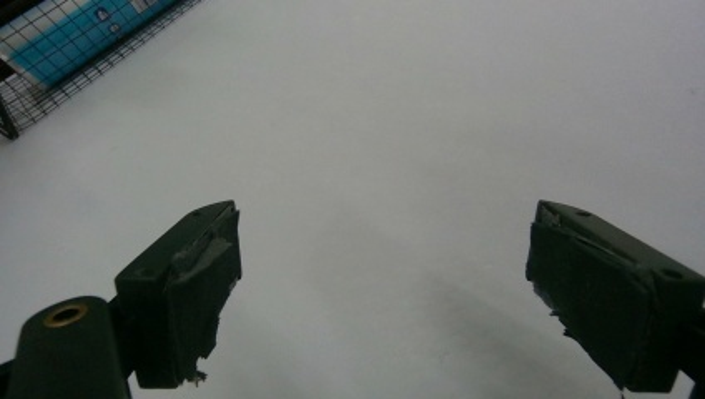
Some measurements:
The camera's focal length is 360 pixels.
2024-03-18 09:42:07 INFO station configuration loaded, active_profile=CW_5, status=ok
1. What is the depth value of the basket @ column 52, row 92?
14.3 inches
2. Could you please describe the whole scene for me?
Two dark gripper fingers with worn, ragged pads reach in from the lower left and lower right, with a plain whitish surface between them. In the upper left corner, part of a black wire mesh basket is visible, with a blue and white item in it.
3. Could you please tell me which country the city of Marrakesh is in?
Morocco
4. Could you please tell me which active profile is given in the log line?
CW_5
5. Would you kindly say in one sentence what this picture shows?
The picture shows an open gripper with two dark, tattered fingers over an empty pale surface, with part of a wire mesh container holding something blue and white in the top left corner.
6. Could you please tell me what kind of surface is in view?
It is a plain, smooth, whitish-grey surface.
